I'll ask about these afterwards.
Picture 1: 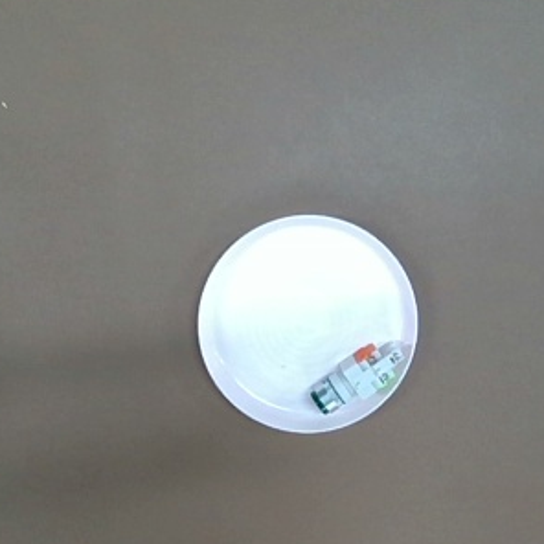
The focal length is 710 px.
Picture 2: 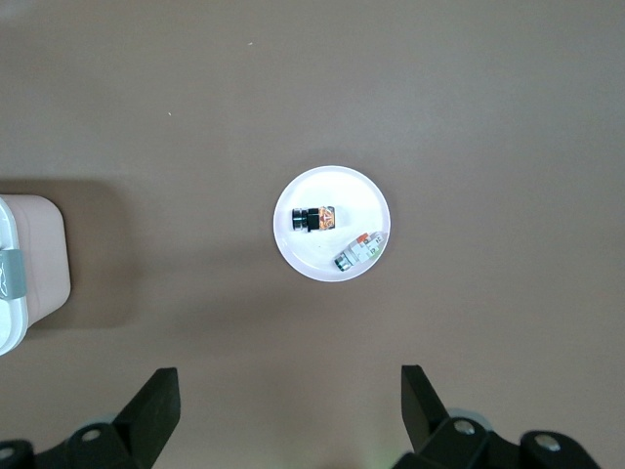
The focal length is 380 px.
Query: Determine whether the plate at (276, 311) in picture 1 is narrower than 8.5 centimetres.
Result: no
